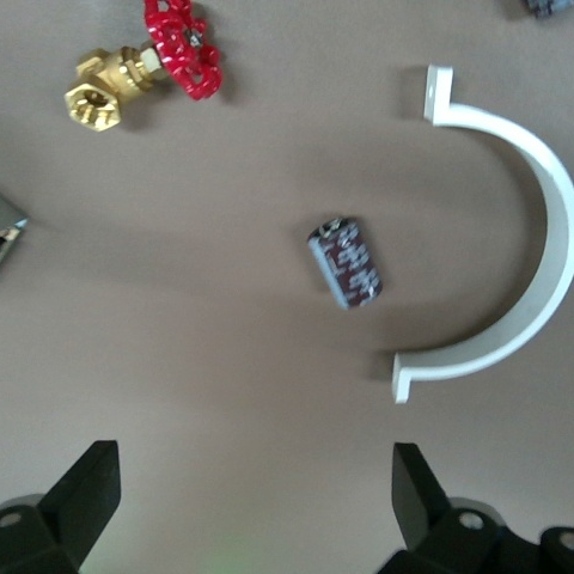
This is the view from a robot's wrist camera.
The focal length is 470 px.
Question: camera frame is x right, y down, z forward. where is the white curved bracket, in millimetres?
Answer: 126, 36, 290

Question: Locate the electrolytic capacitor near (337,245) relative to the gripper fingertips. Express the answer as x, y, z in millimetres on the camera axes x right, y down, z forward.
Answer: 40, -88, 93

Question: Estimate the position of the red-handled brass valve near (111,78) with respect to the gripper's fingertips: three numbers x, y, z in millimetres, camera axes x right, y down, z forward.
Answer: -74, -167, 61

